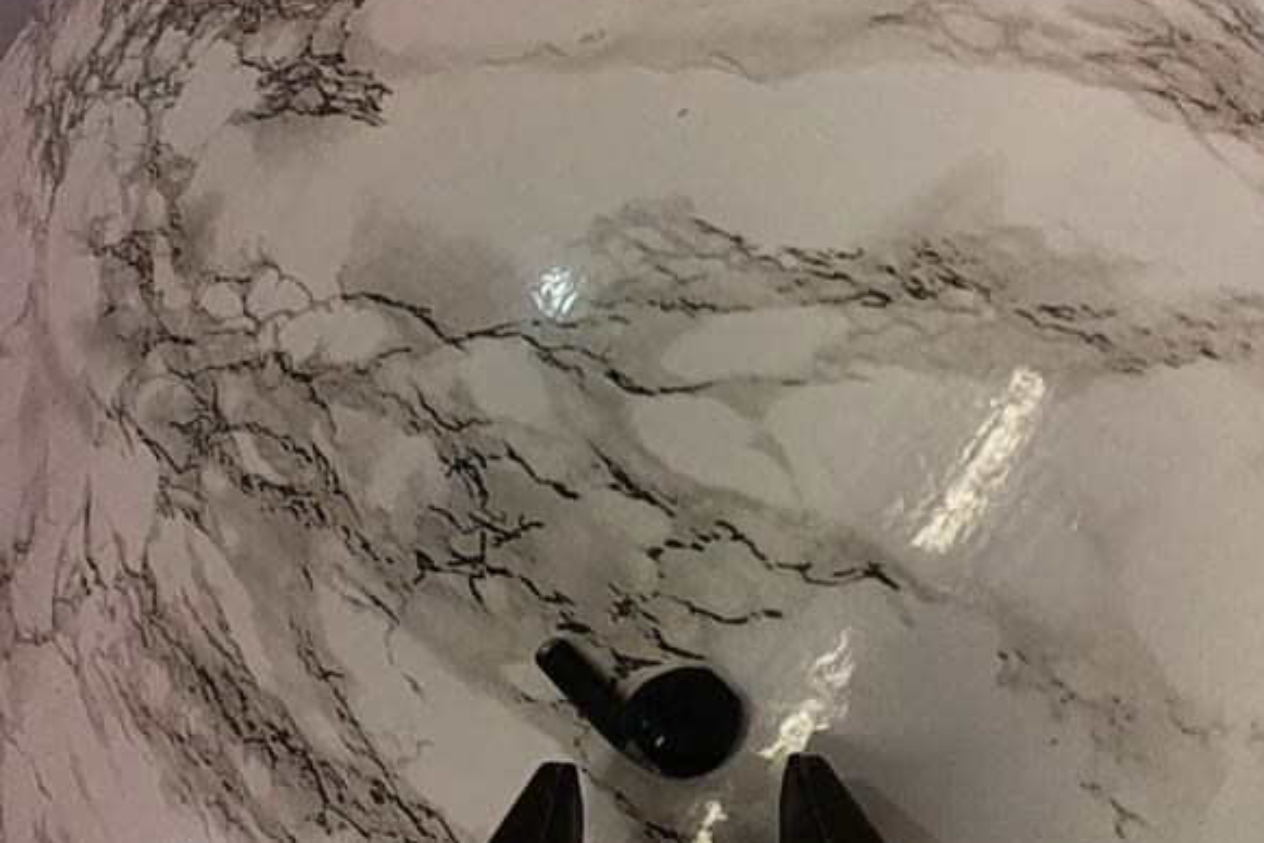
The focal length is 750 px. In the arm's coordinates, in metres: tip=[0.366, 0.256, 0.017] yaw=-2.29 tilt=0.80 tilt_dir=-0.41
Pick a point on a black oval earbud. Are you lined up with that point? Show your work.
Black oval earbud: pixel (678, 726)
Going straight down, the gripper lands at: (696, 788)
Gap right in the image ≈ -0.002 m
Gap up in the image ≈ 0.009 m
Image right, in the arm's axes = (cos(yaw), sin(yaw)) = (cos(-2.29), sin(-2.29)) = (-0.659, -0.752)
Image up, in the arm's axes = (-sin(yaw), cos(yaw)) = (0.752, -0.659)
Move = gap right × image right + gap up × image up = -0.002 × (-0.659, -0.752) + 0.009 × (0.752, -0.659) = (0.008, -0.004) m
New position = tip + move = (0.366, 0.256) + (0.008, -0.004) = (0.374, 0.252) m
Distance to move = √(0.008² + (-0.004)²) = 0.009 m
Lined up (within 0.02 m)? 0.009 < 0.02, so yes
